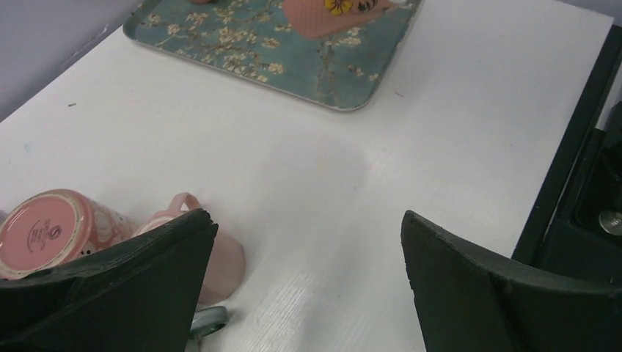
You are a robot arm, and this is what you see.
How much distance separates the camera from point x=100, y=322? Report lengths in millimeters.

73 millimeters

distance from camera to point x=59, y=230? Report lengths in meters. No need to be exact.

0.27 meters

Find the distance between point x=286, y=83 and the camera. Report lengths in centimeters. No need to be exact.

47 centimeters

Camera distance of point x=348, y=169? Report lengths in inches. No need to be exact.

16 inches

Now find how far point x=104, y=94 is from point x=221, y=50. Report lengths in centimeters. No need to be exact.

19 centimeters

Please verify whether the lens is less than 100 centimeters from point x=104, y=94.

Yes

